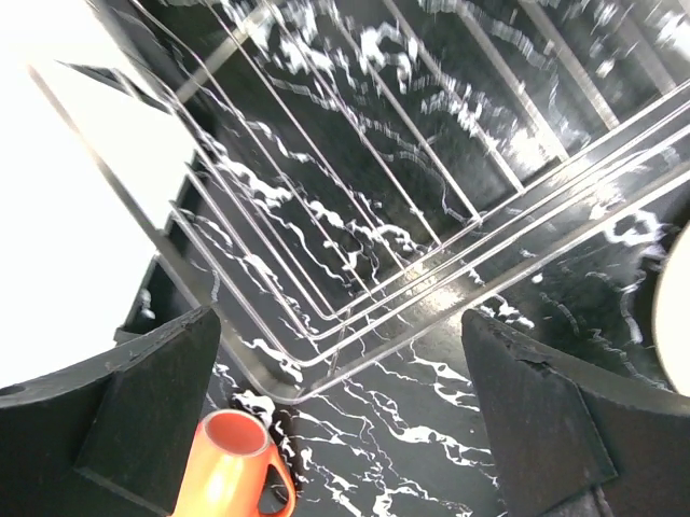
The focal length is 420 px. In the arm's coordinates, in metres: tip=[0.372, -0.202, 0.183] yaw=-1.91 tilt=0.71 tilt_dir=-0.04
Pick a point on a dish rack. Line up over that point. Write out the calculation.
Dish rack: at (339, 334)
Going straight down, the gripper lands at: (400, 246)
Gap right in the image ~ -0.047 m
Gap up in the image ~ -0.075 m
Image right, in the arm's axes = (cos(yaw), sin(yaw)) = (cos(-1.91), sin(-1.91)) = (-0.333, -0.943)
Image up, in the arm's axes = (-sin(yaw), cos(yaw)) = (0.943, -0.333)
Move = gap right * image right + gap up * image up = -0.047 * (-0.333, -0.943) + (-0.075) * (0.943, -0.333) = (-0.055, 0.069) m
Goal = tip + move = (0.372, -0.202) + (-0.055, 0.069) = (0.317, -0.133) m
Length of the move = sqrt((-0.055)**2 + 0.069**2) = 0.088 m
Already lined up (within 0.02 m)? 0.088 >= 0.02, so no
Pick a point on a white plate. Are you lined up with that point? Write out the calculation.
White plate: at (672, 302)
Going straight down, the gripper lands at: (400, 246)
Gap right in the image ~ 0.179 m
Gap up in the image ~ -0.028 m
Image right, in the arm's axes = (cos(yaw), sin(yaw)) = (cos(-1.91), sin(-1.91)) = (-0.333, -0.943)
Image up, in the arm's axes = (-sin(yaw), cos(yaw)) = (0.943, -0.333)
Move = gap right * image right + gap up * image up = 0.179 * (-0.333, -0.943) + (-0.028) * (0.943, -0.333) = (-0.086, -0.159) m
Goal = tip + move = (0.372, -0.202) + (-0.086, -0.159) = (0.286, -0.361) m
Length of the move = sqrt((-0.086)**2 + (-0.159)**2) = 0.181 m
Lined up (within 0.02 m)? 0.181 >= 0.02, so no
